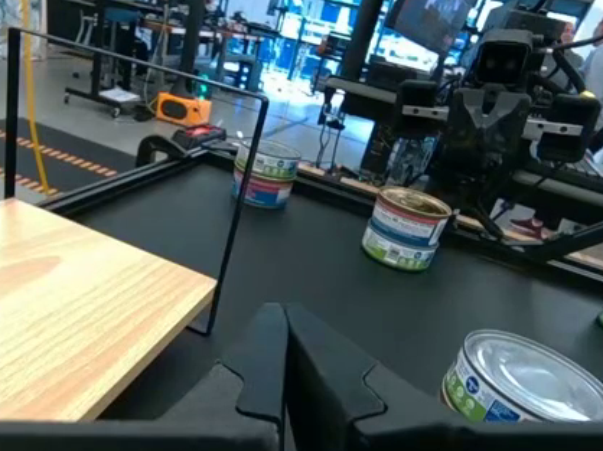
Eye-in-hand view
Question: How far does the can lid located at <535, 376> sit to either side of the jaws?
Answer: right 162 mm

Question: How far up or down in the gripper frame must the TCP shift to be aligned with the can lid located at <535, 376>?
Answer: down 104 mm

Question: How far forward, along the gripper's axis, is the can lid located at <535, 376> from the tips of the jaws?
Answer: about 130 mm

